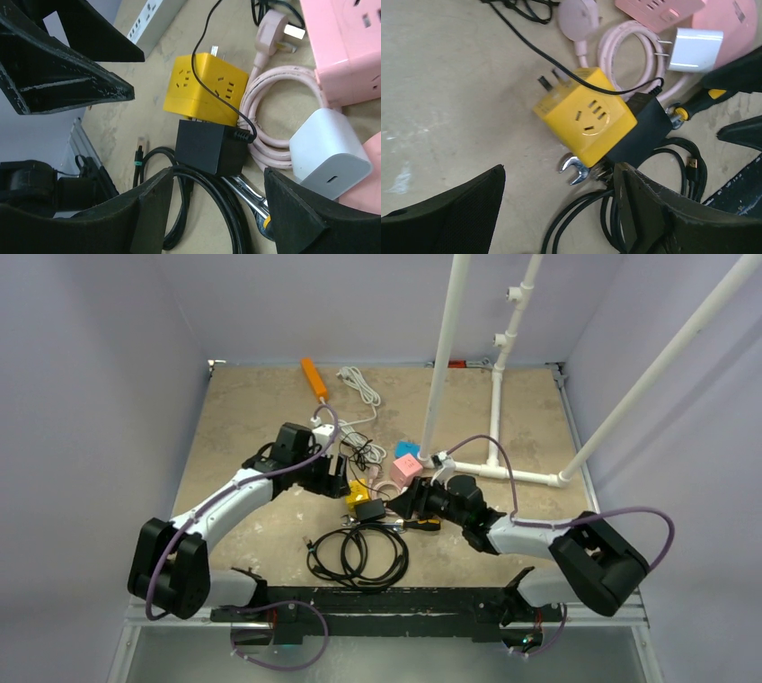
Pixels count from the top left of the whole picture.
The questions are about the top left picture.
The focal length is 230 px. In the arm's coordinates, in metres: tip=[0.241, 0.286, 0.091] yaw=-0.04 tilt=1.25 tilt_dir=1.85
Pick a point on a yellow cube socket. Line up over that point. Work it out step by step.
Yellow cube socket: at (206, 108)
Going straight down, the gripper lands at: (279, 178)
Offset right in the image ≈ -0.036 m
Offset up in the image ≈ 0.061 m
Image right, in the arm's axes = (cos(yaw), sin(yaw)) = (cos(-0.04), sin(-0.04)) = (0.999, -0.040)
Image up, in the arm's axes = (-sin(yaw), cos(yaw)) = (0.040, 0.999)
Move = offset right × image right + offset up × image up = -0.036 × (0.999, -0.040) + 0.061 × (0.040, 0.999) = (-0.034, 0.062) m
New position = tip + move = (0.241, 0.286) + (-0.034, 0.062) = (0.207, 0.348) m
Length of the move = √((-0.034)² + 0.062²) = 0.071 m
Already lined up (within 0.02 m)? 0.071 ≥ 0.02, so no
